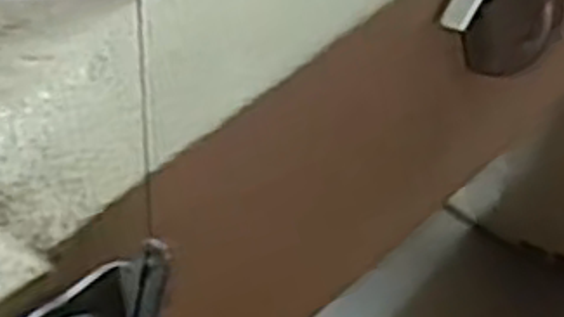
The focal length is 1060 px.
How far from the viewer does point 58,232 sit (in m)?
0.152

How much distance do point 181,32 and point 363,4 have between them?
3.4 cm

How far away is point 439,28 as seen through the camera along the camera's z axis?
0.667 ft

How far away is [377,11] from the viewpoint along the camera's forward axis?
0.190m

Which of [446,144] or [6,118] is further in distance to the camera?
[446,144]

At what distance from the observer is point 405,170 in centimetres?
21.6

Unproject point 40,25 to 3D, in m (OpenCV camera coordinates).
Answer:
(-0.039, -0.022, 0.176)

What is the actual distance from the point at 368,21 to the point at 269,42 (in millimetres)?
21

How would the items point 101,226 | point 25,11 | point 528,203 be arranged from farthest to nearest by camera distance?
1. point 528,203
2. point 25,11
3. point 101,226

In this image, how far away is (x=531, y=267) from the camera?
44.0 cm

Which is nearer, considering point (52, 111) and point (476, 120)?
point (52, 111)

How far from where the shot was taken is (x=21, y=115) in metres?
0.162

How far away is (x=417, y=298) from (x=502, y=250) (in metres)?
0.045

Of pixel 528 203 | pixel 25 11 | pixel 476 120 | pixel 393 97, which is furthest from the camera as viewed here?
pixel 528 203

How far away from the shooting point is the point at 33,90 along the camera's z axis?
16.5 cm

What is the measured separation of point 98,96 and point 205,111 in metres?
0.017

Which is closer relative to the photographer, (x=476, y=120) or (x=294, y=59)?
(x=294, y=59)

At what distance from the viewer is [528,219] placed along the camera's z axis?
429 mm

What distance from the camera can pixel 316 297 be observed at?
0.216 m

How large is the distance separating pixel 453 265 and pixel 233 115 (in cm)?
28.4

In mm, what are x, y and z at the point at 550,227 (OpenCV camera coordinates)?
(109, 28, 424)

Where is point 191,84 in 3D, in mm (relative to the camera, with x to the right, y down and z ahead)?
(-14, -12, 171)
